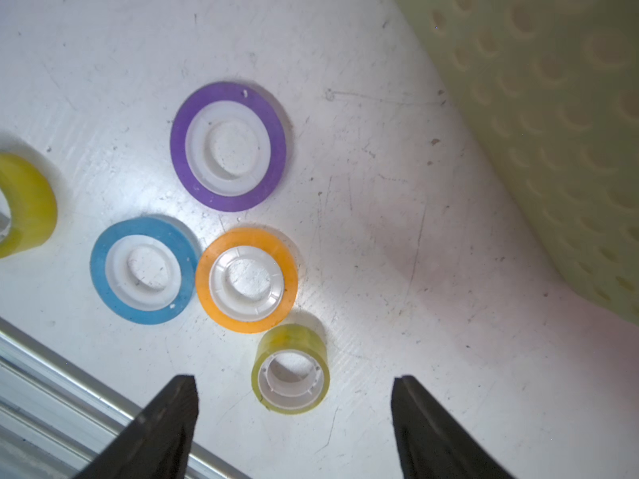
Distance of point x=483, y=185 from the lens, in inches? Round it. 6
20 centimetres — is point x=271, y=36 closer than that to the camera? Yes.
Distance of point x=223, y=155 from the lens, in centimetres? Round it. 13
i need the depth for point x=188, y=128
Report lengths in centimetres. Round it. 12
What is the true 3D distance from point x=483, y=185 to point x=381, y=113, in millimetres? 65
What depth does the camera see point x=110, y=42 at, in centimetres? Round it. 12
